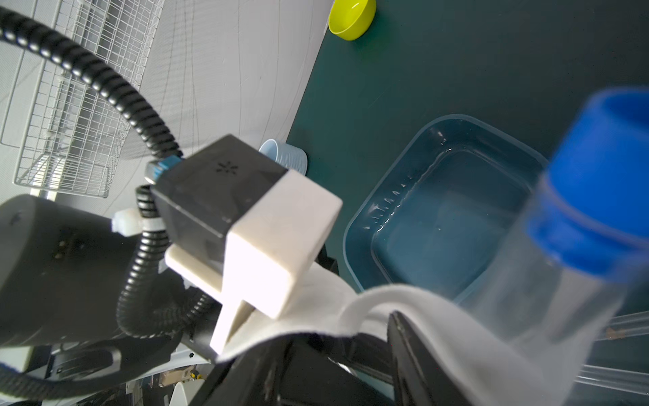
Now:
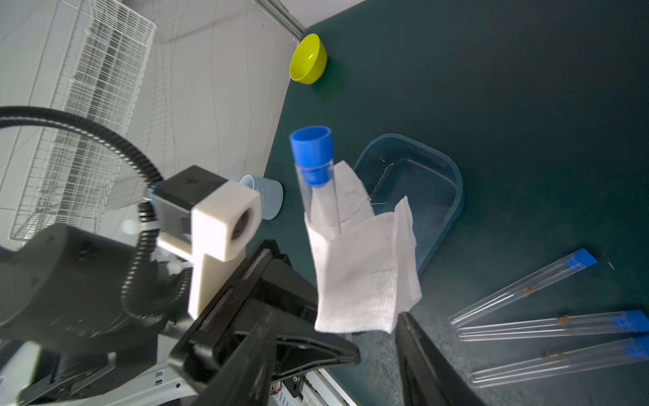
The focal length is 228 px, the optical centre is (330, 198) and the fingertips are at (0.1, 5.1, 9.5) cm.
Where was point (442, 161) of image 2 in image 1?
[524, 157]
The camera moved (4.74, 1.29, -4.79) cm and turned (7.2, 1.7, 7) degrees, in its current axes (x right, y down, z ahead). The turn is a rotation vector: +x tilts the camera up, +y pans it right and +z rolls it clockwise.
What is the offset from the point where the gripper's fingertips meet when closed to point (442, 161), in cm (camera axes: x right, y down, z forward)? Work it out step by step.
In image 1: (524, 157)
Lens distortion: small
With the camera's turn undone = (524, 157) rotated by (-7.2, -1.7, -7) degrees = (504, 165)
Disparity in x = 504 - 442 = 62 px
Pixels from centre = 504 - 330 = 174 px
Depth = (focal length * move right - pixels from centre * move ahead) / disparity = (228 * 4.74 - 174 * (-4.79)) / 62 = (1080.72 - (-833.46)) / 62 = 1914.18 / 62 = 30.9 cm
Right of the camera: about 15.0 cm
Down from the camera: about -4.6 cm
From the fingertips = (right, down, depth) - fingertips = (15.0, -4.6, 30.9) - (0.1, 5.1, 9.5) = (14.9, -9.7, 21.4) cm
Between the fingers? no
